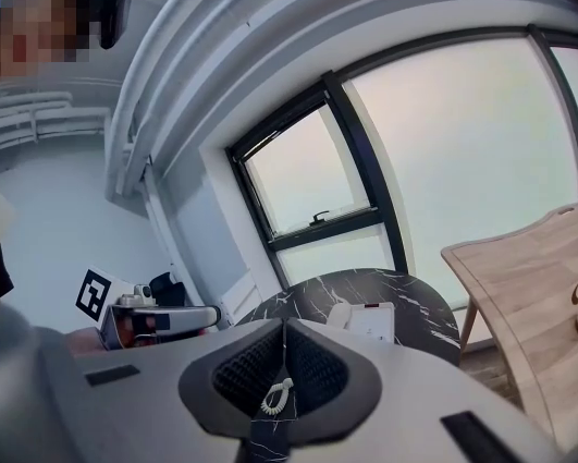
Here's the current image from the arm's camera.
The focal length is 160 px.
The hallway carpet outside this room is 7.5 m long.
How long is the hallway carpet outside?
The hallway carpet is 7.5 m long.
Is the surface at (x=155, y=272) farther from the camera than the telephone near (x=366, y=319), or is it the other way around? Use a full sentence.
Looking at the surface at (x=155, y=272) and the telephone near (x=366, y=319), the one further back is the surface at (x=155, y=272).
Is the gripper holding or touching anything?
A white coiled cord shows between the jaws, but it isn't clear whether they are touching it.
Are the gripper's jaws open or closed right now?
The jaws look at least partly open, with a gap visible between them.
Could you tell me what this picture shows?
A black-jawed gripper faces a dark marble-patterned table with a white object on it, in a room with large frosted windows, a wooden table to the right and pipes along the ceiling.
